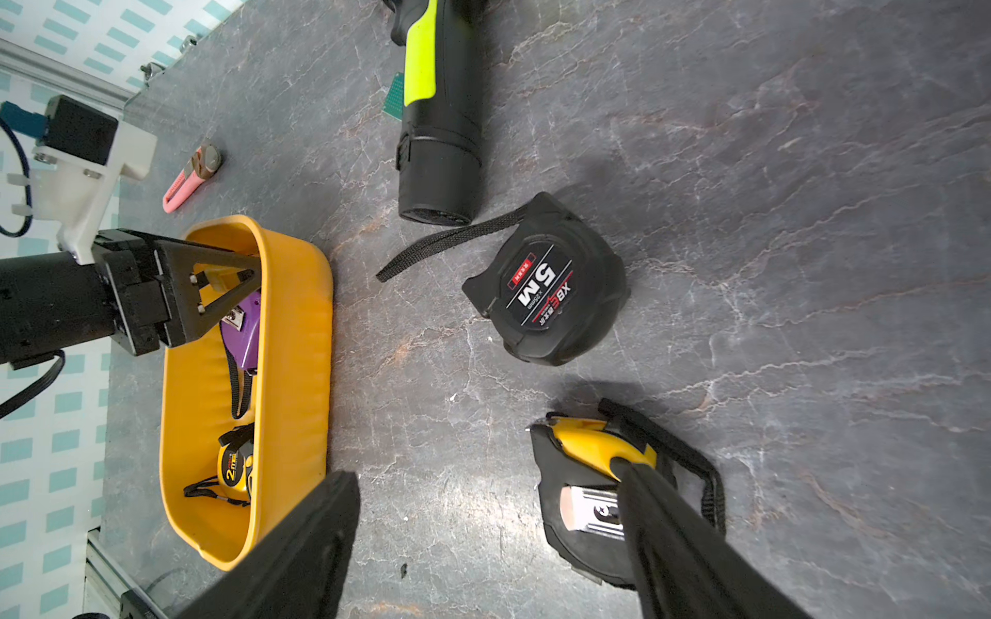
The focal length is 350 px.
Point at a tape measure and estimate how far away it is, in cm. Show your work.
Pixel: (552, 291)
Opposite edges: (484, 317), (552, 197)
Span in the image = √((552 - 484)² + (317 - 197)²) = 138 px
Actual span ≈ 6.6 cm
Distance from the camera = focal length × actual span / span in the image = 350 × 6.6 / 138 = 16.7 cm
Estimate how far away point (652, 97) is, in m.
0.184
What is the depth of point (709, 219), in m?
0.168
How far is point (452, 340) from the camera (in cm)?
24.1
